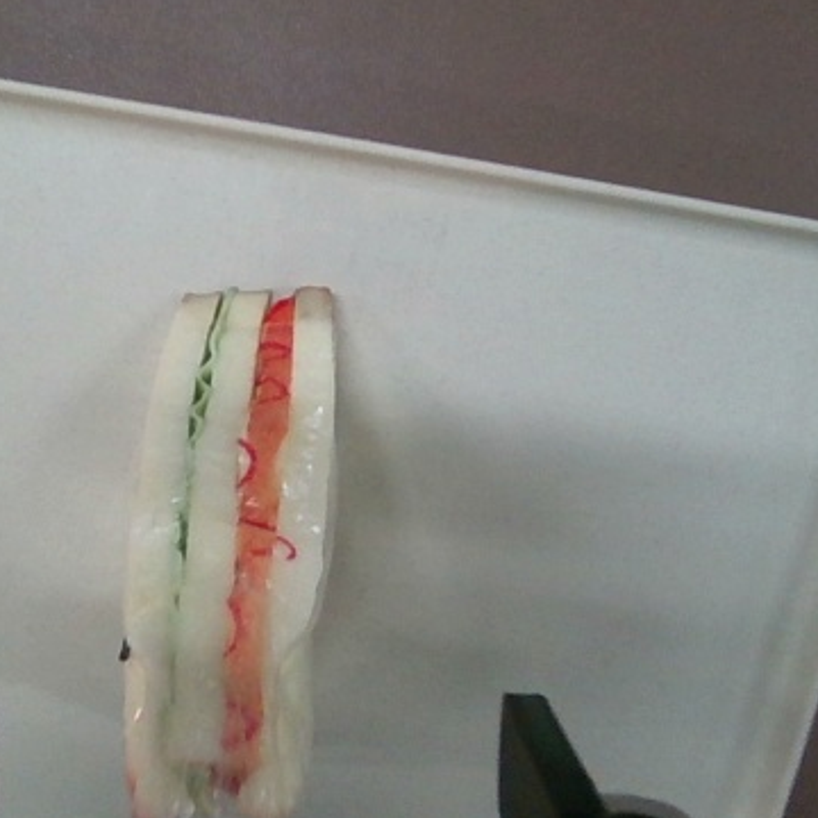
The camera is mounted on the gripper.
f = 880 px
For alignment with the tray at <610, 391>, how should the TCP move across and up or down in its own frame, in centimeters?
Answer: 10.1 centimeters to the right, then 4.5 centimeters up
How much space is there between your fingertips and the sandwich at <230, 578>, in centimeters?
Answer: 5.7 centimeters
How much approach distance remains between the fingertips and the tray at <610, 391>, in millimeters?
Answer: 112 millimeters
